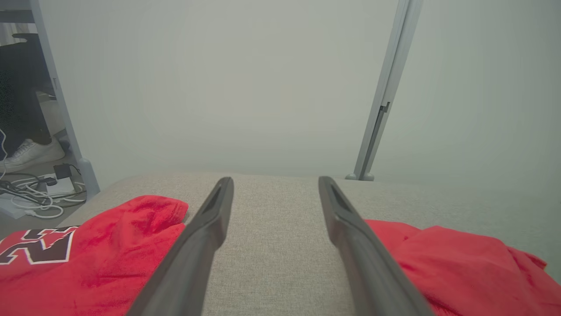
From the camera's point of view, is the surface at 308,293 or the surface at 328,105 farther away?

The surface at 328,105

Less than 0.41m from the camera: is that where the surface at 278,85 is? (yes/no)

No

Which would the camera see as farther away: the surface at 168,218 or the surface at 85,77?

The surface at 85,77

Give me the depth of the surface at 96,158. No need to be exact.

0.73m

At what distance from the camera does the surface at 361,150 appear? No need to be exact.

0.76m

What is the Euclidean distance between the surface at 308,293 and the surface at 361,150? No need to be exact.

0.62m

